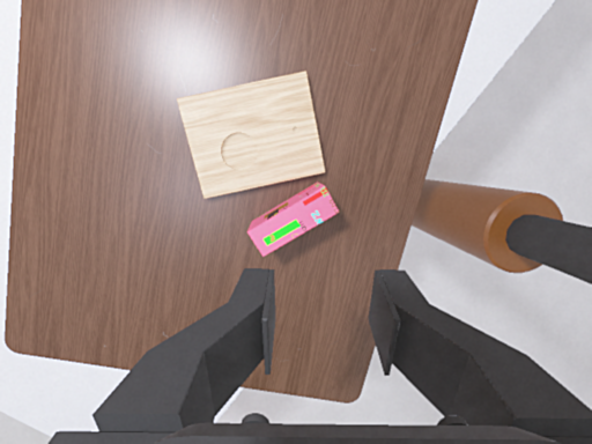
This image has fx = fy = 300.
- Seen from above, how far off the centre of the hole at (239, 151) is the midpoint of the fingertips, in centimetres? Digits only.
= 8.0
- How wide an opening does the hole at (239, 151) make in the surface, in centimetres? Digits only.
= 3.6
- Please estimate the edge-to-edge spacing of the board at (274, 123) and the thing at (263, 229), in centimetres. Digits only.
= 0.9
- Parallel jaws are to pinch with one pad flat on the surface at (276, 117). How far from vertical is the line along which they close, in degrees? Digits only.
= 0
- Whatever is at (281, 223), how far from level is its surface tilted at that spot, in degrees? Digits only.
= 0
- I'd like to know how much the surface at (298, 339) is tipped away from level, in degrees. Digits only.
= 0
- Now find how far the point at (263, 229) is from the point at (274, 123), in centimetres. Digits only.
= 10.5
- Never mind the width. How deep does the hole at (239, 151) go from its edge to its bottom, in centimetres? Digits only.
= 0.4
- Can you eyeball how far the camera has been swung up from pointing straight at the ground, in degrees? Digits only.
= 12
